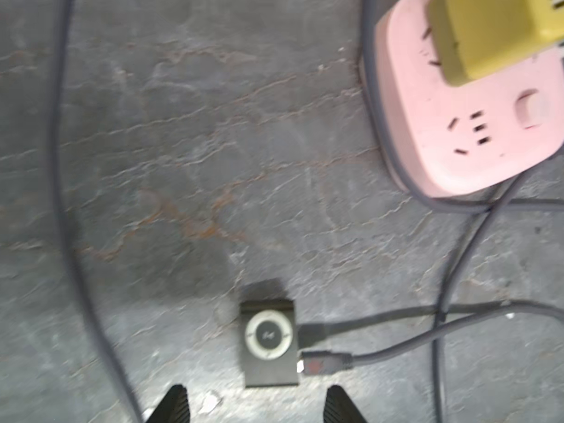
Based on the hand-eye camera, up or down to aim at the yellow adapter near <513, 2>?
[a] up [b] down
[a]
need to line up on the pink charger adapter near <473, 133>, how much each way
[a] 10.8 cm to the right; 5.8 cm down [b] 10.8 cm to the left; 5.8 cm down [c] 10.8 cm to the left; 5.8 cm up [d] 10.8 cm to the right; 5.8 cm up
[d]
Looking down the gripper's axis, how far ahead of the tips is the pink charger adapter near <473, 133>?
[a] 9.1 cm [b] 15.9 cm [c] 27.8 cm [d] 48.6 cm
[a]
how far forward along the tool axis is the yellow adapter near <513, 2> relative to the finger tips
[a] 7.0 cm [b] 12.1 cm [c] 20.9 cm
[a]
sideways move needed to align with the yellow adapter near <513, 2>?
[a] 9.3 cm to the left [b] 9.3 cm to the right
[b]
